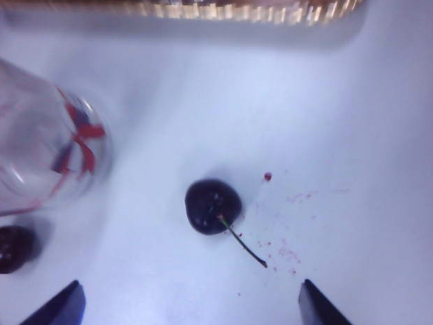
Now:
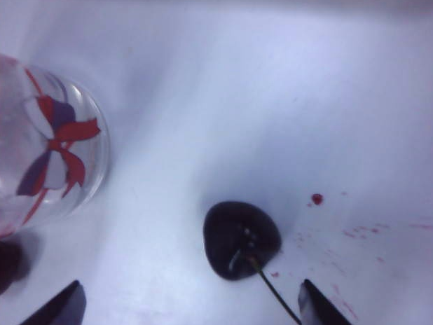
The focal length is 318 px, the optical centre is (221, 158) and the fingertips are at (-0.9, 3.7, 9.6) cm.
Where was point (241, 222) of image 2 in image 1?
[212, 190]
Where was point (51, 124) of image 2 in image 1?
[74, 123]
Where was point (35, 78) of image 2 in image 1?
[62, 92]
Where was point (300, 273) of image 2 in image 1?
[258, 232]
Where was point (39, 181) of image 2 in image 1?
[64, 163]
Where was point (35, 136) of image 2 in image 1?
[64, 129]
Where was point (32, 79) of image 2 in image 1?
[61, 93]
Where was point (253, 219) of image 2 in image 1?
[221, 188]
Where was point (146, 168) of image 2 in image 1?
[140, 161]
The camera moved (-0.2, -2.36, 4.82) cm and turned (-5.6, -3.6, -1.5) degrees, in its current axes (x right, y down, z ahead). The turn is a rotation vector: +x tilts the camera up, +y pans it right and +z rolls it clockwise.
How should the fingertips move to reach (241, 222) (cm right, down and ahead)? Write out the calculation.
In image 1: (212, 190)
Lens distortion: small
With the camera's turn undone = (212, 190) rotated by (5.6, 3.6, 1.5) degrees = (232, 159)
Shift in y = 159 - 222 = -63 px
Pixels from centre = 159 - 158 = 1 px
Depth = (focal length × move down - pixels from centre × move ahead) / shift = (318 × (-2.36) - 1 × 4.82) / (-63) = (-750.48 - 4.82) / (-63) = -755.3 / (-63) = 12.0 cm
Right of the camera = (x - centre x) × depth / focal length = (241 - 221) × 12.0 / 318 = 0.8 cm
Down from the camera = (y - centre y) × depth / focal length = (222 - 158) × 12.0 / 318 = 2.4 cm
From the fingertips = (right, down, depth) - fingertips = (0.8, 2.4, 12.0) - (-0.9, 3.7, 9.6) = (1.7, -1.3, 2.4) cm
If I closed now, would that point be between the fingertips? no
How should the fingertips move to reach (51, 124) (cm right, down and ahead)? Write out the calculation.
In image 1: (74, 123)
Lens distortion: small
With the camera's turn undone = (74, 123) rotated by (5.6, 3.6, 1.5) degrees = (97, 89)
Shift in x = 97 - 51 = 46 px
Pixels from centre = 97 - 221 = -124 px
Depth = (focal length × move right - pixels from centre × move ahead) / shift = (318 × (-0.2) - (-124) × 4.82) / 46 = (-63.6 - (-597.68)) / 46 = 534.08 / 46 = 11.6 cm
Right of the camera = (x - centre x) × depth / focal length = (51 - 221) × 11.6 / 318 = -6.2 cm
Down from the camera = (y - centre y) × depth / focal length = (124 - 158) × 11.6 / 318 = -1.2 cm
From the fingertips = (right, down, depth) - fingertips = (-6.2, -1.2, 11.6) - (-0.9, 3.7, 9.6) = (-5.3, -4.9, 2.0) cm
If I closed now, would that point be between the fingertips? no
